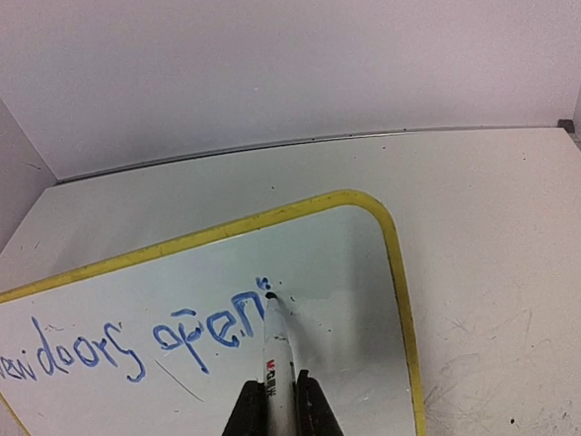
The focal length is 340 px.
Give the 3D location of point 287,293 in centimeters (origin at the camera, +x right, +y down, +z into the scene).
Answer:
(-0.1, 3.2, 14.2)

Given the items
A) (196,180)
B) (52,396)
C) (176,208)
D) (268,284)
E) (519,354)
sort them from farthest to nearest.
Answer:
(196,180) > (176,208) > (519,354) > (52,396) > (268,284)

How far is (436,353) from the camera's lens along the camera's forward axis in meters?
0.26

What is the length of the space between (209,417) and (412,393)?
10.9 cm

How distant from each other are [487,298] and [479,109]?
0.33 meters

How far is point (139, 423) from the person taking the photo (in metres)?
0.16

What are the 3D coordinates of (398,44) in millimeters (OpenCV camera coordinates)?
(154, -247, 428)

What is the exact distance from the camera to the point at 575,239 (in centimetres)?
29.1

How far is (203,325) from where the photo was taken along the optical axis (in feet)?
0.48

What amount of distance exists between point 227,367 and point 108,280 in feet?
0.23

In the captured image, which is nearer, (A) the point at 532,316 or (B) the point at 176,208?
(A) the point at 532,316

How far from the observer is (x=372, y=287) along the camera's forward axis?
0.459 feet

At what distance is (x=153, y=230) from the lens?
1.574 ft

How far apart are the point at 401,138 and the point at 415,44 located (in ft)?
0.47

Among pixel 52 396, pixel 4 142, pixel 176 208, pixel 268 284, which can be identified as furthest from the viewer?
pixel 4 142

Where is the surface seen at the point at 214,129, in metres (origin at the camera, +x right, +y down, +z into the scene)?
(-0.138, -0.162, 0.599)

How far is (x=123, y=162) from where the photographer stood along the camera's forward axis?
0.70 meters

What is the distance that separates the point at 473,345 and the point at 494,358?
2.3 centimetres

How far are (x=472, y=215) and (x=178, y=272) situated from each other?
335 millimetres

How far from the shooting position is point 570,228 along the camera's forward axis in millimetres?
302

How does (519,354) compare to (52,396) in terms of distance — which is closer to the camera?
(52,396)

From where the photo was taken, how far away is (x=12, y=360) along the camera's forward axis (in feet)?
0.53
